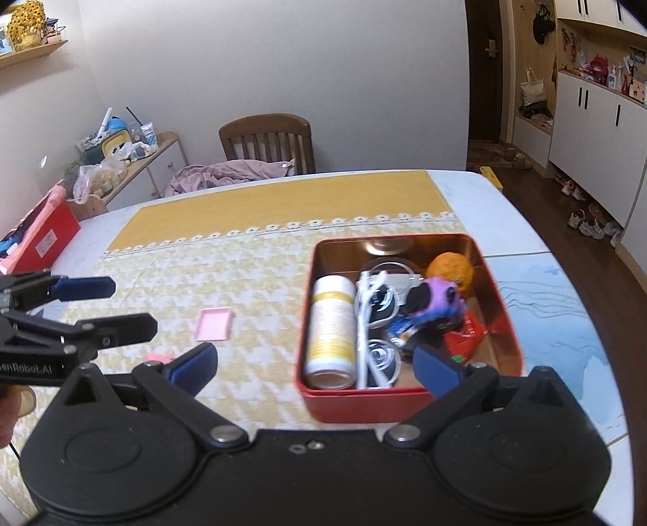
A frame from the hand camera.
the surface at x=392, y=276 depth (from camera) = 32 centimeters.
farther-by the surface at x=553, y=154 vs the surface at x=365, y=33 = 94 centimeters.
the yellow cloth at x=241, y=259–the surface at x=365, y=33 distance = 104 centimeters.
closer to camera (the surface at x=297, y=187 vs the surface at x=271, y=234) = The surface at x=271, y=234.
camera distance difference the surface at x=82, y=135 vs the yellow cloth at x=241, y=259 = 44 centimeters.
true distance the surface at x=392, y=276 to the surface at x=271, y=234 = 22 centimeters.
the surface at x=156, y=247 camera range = 50 centimeters.
